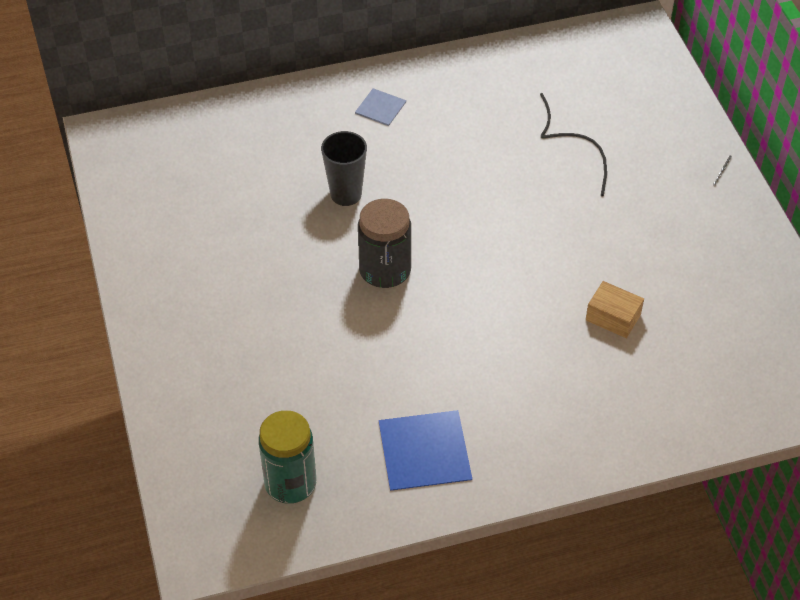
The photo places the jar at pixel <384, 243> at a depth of 6.7 ft.
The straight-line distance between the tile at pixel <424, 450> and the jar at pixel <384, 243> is 1.0 ft.
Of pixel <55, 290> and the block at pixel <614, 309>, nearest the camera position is the block at pixel <614, 309>.
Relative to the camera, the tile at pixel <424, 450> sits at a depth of 6.4 ft.
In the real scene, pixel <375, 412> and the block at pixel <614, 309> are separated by 1.2 ft, point to point.
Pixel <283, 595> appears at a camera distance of 9.1 ft.
